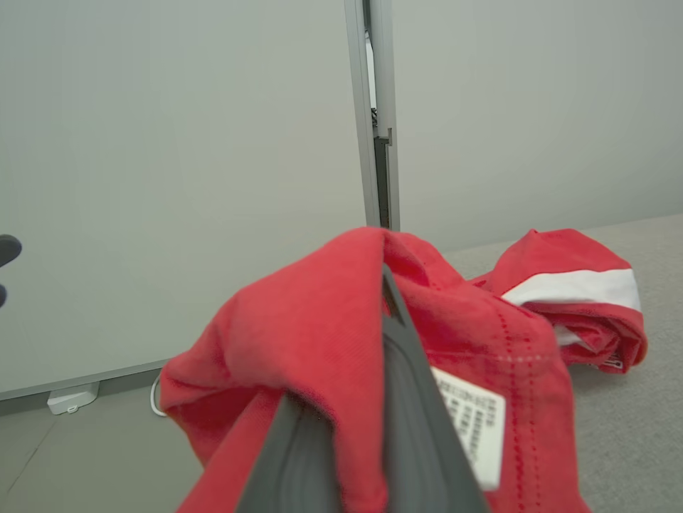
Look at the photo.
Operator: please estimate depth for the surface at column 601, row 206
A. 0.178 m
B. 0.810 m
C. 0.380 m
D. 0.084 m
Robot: B.
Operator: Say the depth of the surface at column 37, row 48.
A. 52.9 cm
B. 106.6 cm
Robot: A.
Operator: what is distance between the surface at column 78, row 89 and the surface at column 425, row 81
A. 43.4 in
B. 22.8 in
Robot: B.
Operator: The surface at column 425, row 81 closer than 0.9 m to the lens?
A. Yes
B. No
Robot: A.
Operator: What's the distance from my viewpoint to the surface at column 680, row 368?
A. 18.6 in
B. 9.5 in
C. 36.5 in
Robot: B.
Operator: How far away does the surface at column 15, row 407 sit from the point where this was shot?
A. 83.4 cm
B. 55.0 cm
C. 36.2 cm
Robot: A.
